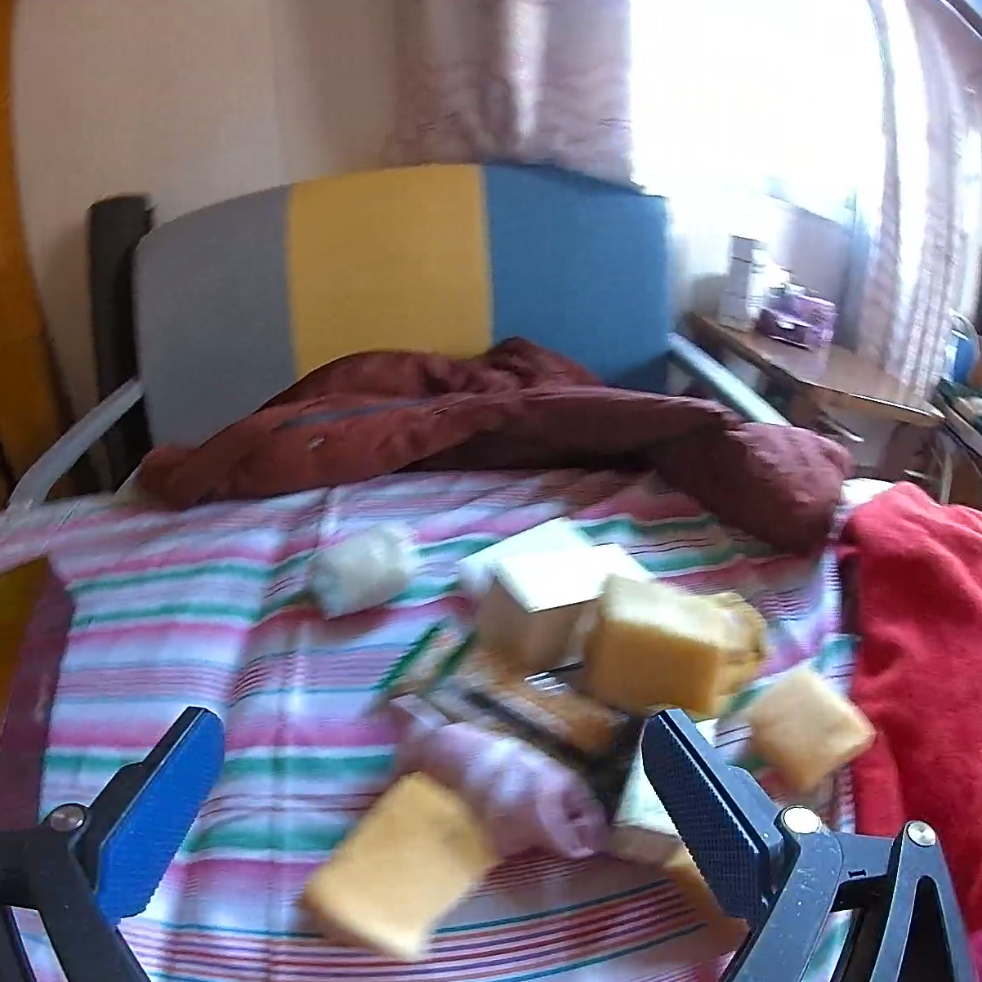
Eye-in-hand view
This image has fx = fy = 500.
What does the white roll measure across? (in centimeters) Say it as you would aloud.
five centimetres
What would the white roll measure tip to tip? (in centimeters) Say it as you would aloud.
eight centimetres
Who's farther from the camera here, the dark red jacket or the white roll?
the dark red jacket
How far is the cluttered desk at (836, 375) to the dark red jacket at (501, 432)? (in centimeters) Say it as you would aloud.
eighty-nine centimetres
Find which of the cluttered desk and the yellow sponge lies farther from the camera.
the cluttered desk
